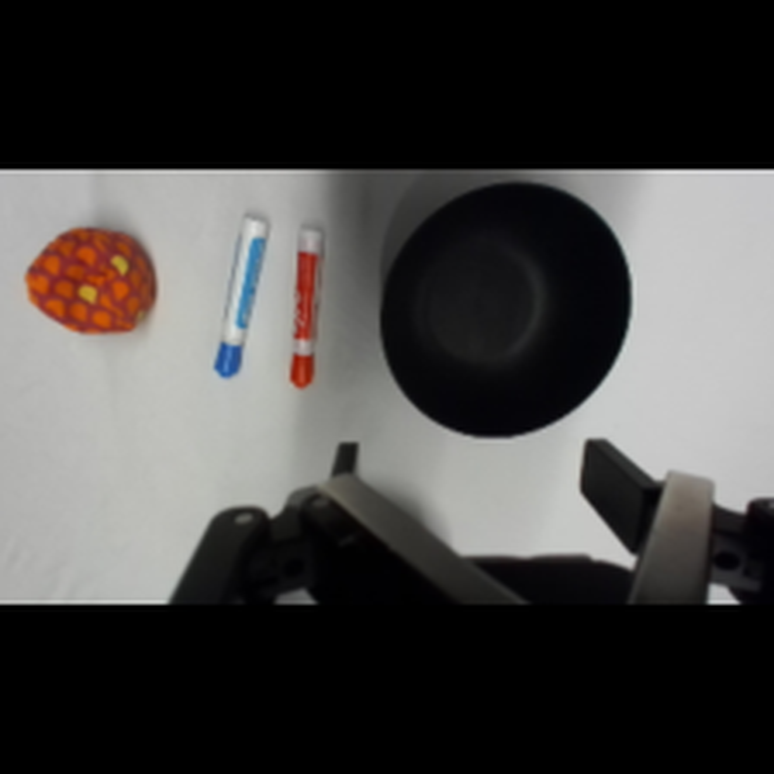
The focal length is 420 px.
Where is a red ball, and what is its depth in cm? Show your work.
Position in the image: (91, 281)
Edges: (89, 229), (89, 333)
Size in pixels = 333 - 229 = 104 px
True size ~ 6.8 cm
Depth = focal length * true size / size in pixels = 420 * 6.8 / 104 = 27.5 cm
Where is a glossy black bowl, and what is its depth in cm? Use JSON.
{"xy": [506, 309], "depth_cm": 34.0}
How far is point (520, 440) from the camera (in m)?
0.385
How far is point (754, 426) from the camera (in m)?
0.403
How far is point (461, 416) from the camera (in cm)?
32.2
